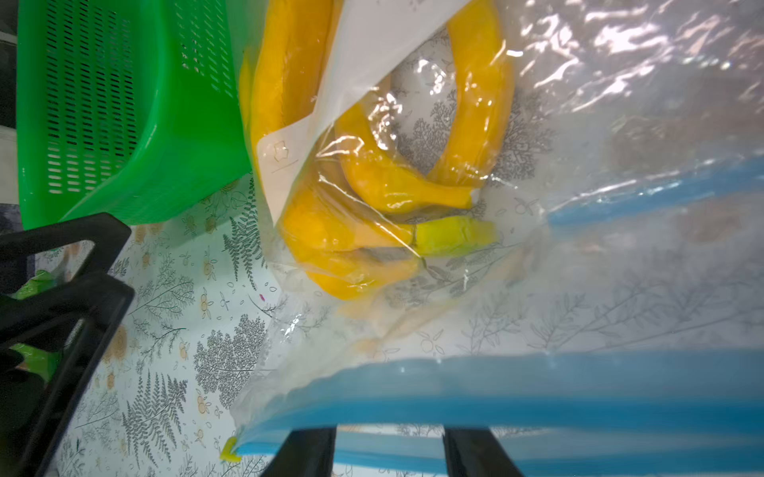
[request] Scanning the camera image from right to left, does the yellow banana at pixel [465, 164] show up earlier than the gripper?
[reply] yes
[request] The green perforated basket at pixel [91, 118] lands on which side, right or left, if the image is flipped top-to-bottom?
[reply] left
